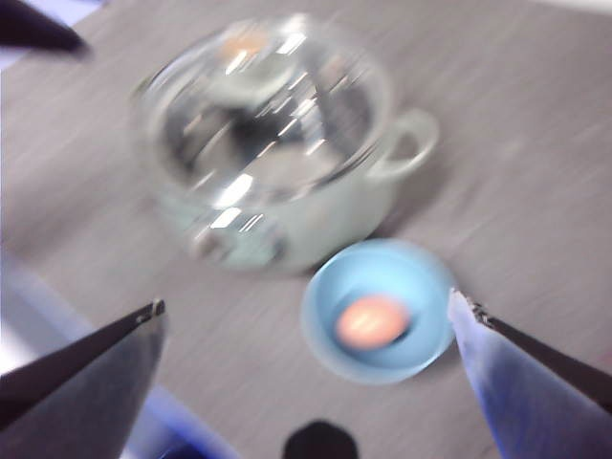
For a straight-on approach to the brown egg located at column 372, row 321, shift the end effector 2 inches to the right and 5 inches down.
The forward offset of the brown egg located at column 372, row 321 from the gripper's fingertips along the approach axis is 8 inches.
